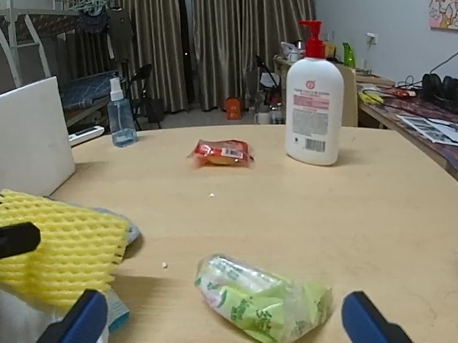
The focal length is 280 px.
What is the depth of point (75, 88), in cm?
289.4
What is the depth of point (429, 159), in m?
0.392
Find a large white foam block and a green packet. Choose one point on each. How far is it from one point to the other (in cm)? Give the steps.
Large white foam block: at (9, 142), depth ≈ 26.5 cm
Green packet: at (273, 308), depth ≈ 15.1 cm
Gap in the image plane ≈ 32.1 cm
Depth gap = 26.5 - 15.1 = 11.4 cm
Total distance = √(gap in the image plane² + depth gap²) = √(32.1² + 11.4²) = 34.1 cm
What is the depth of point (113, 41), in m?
2.750
